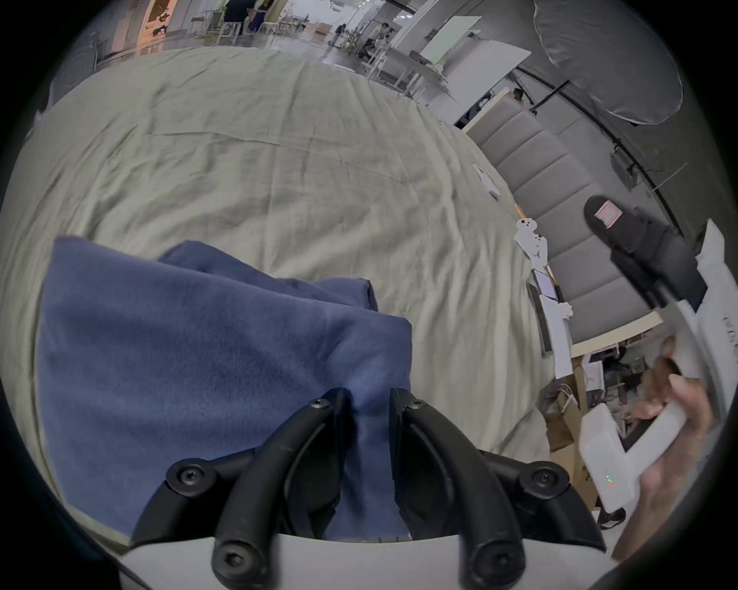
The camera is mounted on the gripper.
Operator: Next: depth of point (492, 362) minus depth of the shirt at (222, 360). Write numbers in words.
Robot: Fourteen centimetres.
Operator: Tell me how far into the scene point (489, 409) sits, measured from the camera. Write numbers in words.
Robot: Twenty centimetres.
Operator: is the camera less than 50 centimetres away from point (390, 167)
True or false?
Robot: True.
Operator: How far off is point (444, 196) from whoever took this picture? Write numbers in words.
Robot: Thirty-four centimetres.
Operator: Camera-to-point (270, 383) range? Write numbers in words.
Robot: Eleven centimetres.
Operator: How far away from the viewer does point (509, 355) sit? Write numbers in words.
Robot: Twenty-six centimetres.
